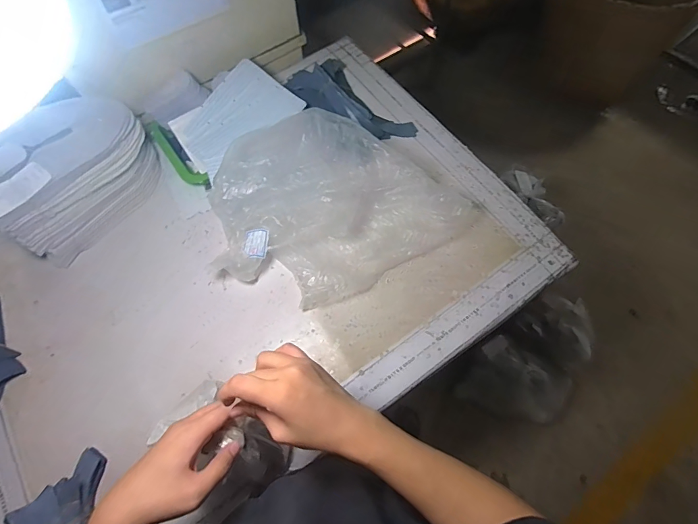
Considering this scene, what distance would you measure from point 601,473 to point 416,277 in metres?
1.273

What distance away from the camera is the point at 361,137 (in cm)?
66.8

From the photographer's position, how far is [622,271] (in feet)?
5.585

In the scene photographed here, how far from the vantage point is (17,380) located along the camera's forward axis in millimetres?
623

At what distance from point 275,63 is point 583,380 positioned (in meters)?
1.478

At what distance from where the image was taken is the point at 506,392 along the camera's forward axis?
4.477 feet

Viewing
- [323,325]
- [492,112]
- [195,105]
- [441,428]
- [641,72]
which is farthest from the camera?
[492,112]

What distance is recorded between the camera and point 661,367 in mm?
1510

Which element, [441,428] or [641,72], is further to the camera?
[641,72]

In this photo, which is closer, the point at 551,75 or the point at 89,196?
the point at 89,196

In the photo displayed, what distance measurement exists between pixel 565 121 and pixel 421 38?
0.949 meters

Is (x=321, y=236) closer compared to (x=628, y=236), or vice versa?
(x=321, y=236)

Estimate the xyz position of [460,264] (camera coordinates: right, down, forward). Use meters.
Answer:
(0.204, 0.004, 0.689)

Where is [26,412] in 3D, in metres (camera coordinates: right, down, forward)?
(-0.523, 0.245, 0.611)

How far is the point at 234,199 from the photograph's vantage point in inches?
24.74

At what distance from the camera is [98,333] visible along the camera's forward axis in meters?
0.655

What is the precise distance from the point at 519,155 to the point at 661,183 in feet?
2.345

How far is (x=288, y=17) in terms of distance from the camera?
2.651 ft

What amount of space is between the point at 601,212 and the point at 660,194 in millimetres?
256

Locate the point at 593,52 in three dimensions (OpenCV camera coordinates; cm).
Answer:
(120.2, -103.0, 184.9)

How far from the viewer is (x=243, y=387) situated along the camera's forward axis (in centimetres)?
35.1

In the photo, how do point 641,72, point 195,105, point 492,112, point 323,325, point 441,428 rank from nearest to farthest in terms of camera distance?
point 323,325
point 195,105
point 441,428
point 641,72
point 492,112

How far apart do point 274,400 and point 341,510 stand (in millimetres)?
120
